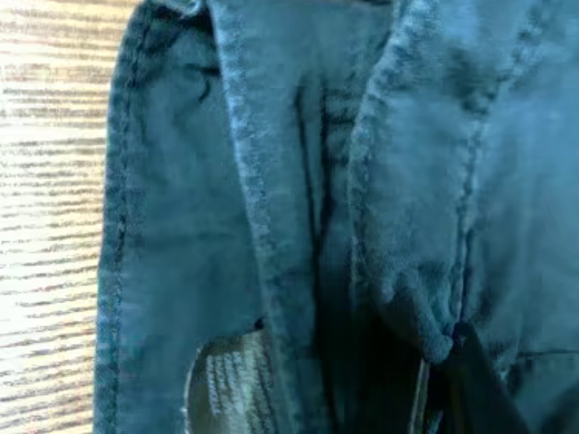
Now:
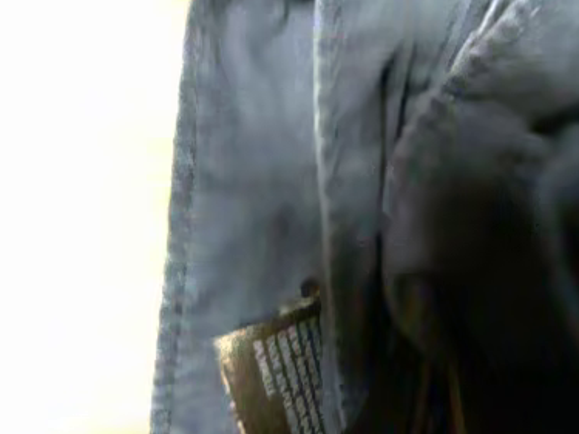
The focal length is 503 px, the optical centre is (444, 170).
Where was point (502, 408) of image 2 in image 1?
on the gripper
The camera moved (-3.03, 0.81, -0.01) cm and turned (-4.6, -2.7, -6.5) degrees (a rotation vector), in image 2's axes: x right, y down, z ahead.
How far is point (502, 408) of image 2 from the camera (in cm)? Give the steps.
Match in image 1: it moves with the camera, so can't triangulate
Estimated depth ≈ 6.3 cm
